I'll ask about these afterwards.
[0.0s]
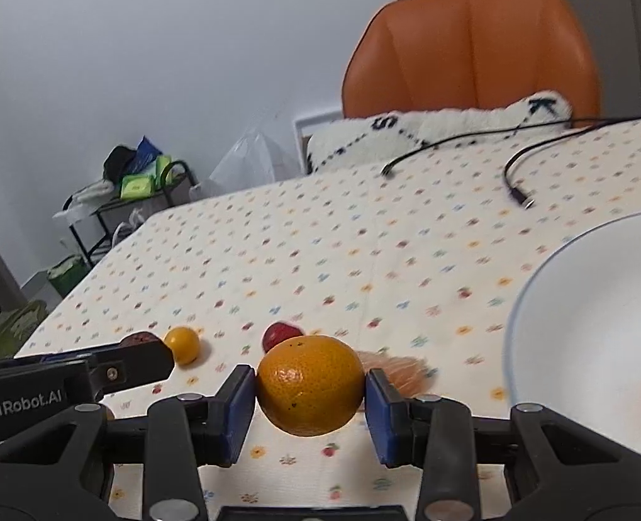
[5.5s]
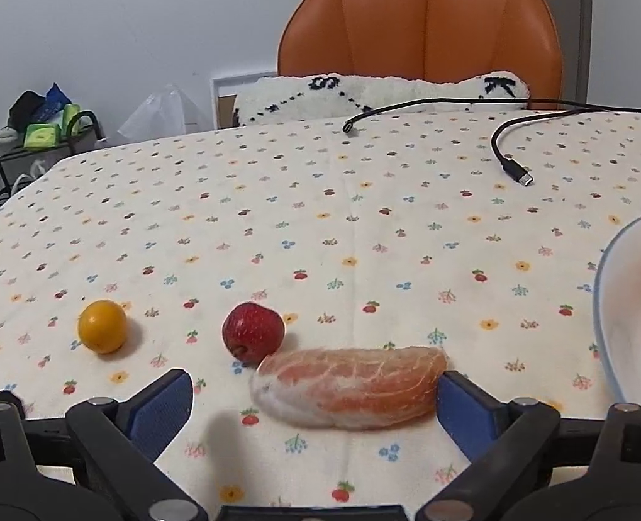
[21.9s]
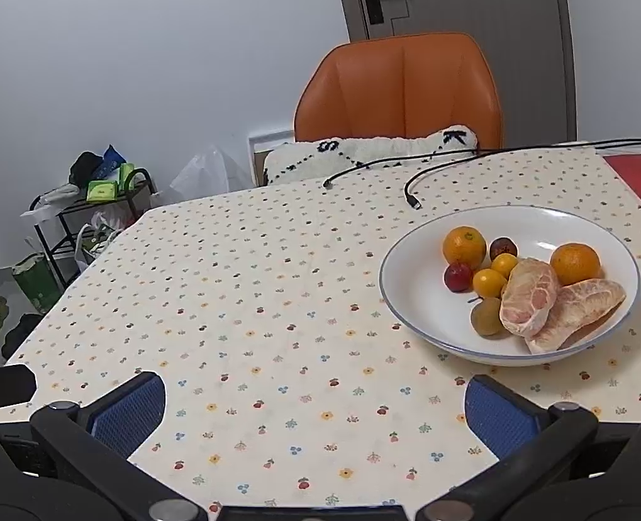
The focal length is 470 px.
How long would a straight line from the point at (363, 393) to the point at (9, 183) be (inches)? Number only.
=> 102.7
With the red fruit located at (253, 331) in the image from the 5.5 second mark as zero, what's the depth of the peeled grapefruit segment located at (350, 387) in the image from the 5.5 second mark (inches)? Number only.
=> -1.2
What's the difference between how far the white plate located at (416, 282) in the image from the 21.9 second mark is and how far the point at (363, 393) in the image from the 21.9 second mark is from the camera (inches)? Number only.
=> 2.9
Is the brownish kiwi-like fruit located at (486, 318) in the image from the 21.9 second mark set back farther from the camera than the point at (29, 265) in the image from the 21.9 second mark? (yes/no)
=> no
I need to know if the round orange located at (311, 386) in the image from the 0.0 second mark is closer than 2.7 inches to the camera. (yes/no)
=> no
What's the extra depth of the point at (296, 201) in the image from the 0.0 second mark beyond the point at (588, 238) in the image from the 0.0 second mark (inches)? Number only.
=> 10.1
